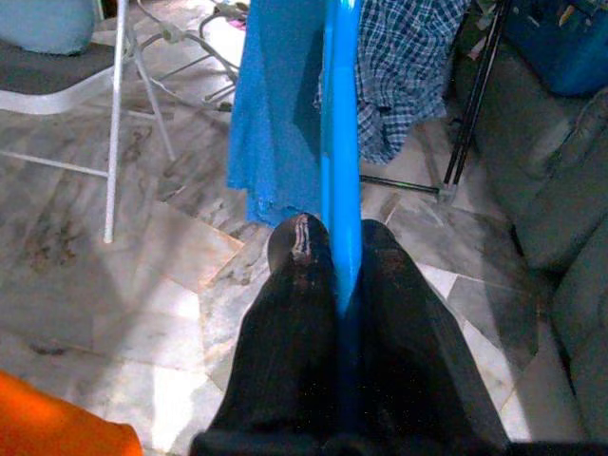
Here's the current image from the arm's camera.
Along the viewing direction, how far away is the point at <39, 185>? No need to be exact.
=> Around 1.14 m
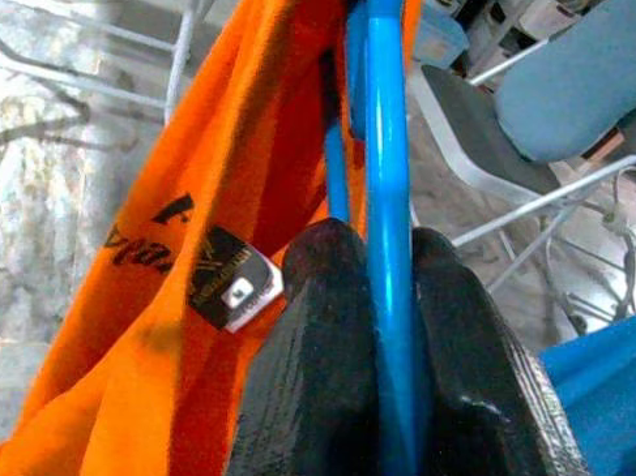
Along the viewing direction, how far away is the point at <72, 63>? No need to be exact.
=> Around 1.23 m
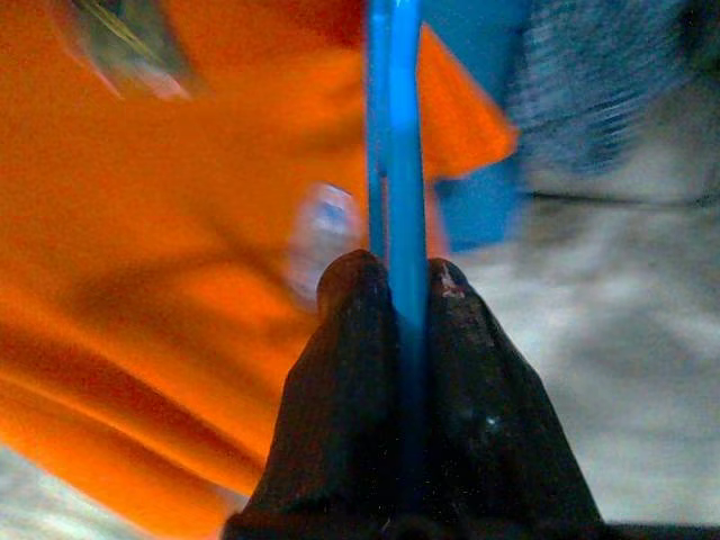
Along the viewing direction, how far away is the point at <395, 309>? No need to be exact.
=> Around 0.07 m
